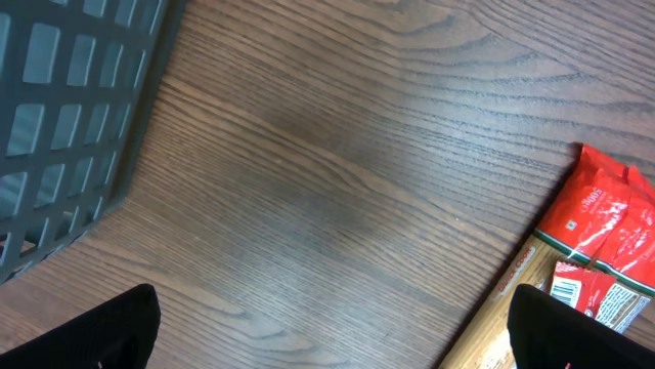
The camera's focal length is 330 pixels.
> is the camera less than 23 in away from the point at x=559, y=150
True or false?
true
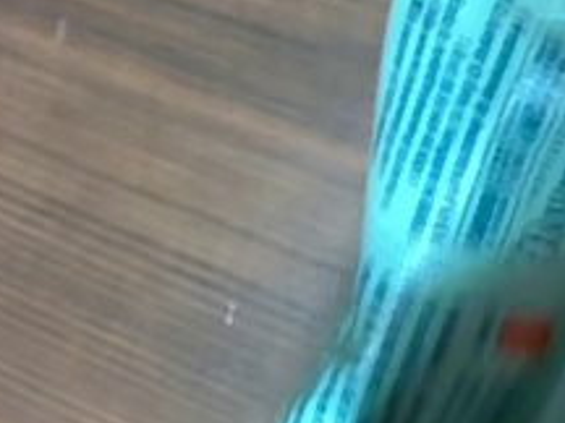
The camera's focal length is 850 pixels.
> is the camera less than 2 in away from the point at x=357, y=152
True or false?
false
